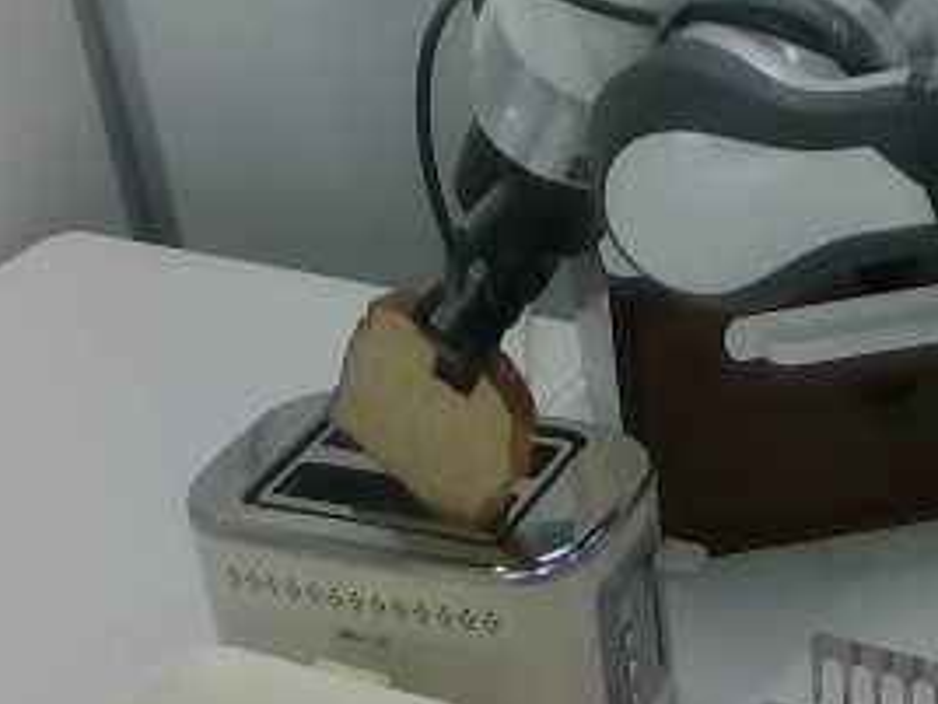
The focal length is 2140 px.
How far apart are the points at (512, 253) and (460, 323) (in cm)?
4.0
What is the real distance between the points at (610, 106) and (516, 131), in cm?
12.6
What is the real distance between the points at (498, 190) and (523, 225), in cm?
1.9
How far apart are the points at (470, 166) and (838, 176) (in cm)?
24.9
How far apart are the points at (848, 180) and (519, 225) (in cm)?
23.6
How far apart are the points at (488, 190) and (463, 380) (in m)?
0.15
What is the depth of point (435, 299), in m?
0.96
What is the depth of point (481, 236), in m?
0.94
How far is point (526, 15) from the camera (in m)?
0.85
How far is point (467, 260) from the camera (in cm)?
95.6
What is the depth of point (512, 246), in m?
0.94
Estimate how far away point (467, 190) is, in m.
0.94
